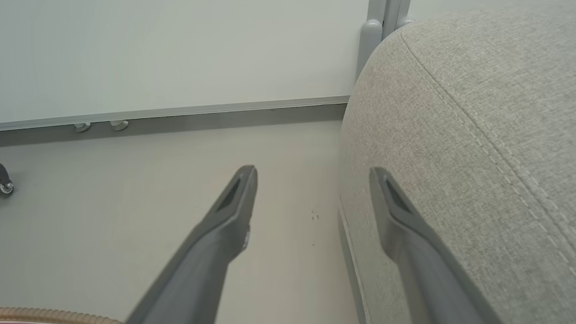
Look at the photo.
Question: Depth reading at the white wall panel at column 136, row 20? Reply in plain English.
Answer: 0.478m or so.

Question: I want to know how far the spot at column 348, row 56 is from the white wall panel at column 136, row 20. Reply in plain English.
Answer: Roughly 0.388m.

Question: how much further is the metal rail at column 222, row 107 than the spot at column 502, row 150 from the cam
Reply in plain English.
Answer: The metal rail at column 222, row 107 is 0.478m farther back.

Question: From where this photo was taken, how far away is the spot at column 348, row 56? Reply in plain English.
Answer: That's 0.548m.

